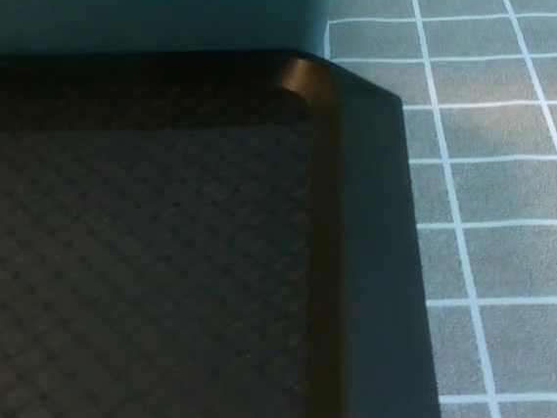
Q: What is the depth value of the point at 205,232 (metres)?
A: Roughly 0.315 metres
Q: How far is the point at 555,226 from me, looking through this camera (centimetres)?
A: Roughly 30.3 centimetres
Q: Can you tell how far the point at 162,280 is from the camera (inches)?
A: Roughly 11.8 inches
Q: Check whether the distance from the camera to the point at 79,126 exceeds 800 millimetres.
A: Nope
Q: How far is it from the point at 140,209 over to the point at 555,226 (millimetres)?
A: Roughly 148 millimetres
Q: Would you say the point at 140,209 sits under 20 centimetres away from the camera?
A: Nope
